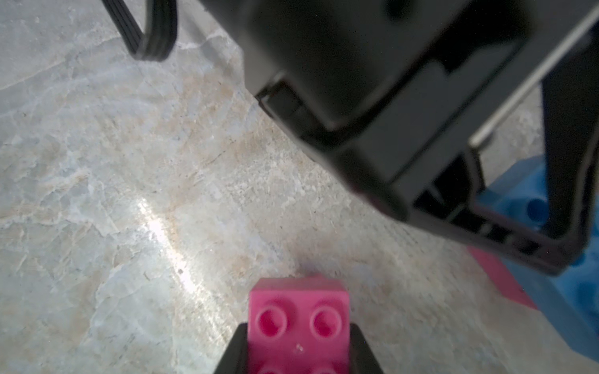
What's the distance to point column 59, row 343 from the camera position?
5.2 in
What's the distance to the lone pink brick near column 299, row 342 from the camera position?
3.3 in
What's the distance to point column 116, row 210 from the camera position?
5.4 in
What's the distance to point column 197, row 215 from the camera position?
5.3 in
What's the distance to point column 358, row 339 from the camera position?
3.3 in
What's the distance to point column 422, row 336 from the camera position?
4.8 in
